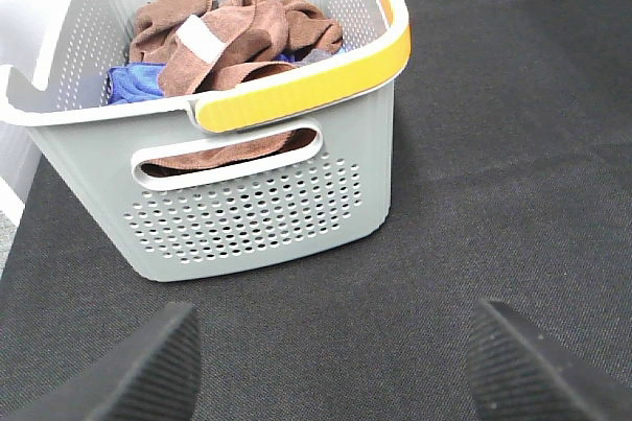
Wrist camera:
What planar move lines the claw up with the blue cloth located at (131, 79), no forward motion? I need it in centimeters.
Left by 18.6 centimeters; up by 0.6 centimeters
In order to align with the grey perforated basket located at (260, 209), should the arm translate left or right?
Left
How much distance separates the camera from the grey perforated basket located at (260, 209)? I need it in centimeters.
38.3 centimeters
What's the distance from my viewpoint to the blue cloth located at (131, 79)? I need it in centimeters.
49.5 centimeters
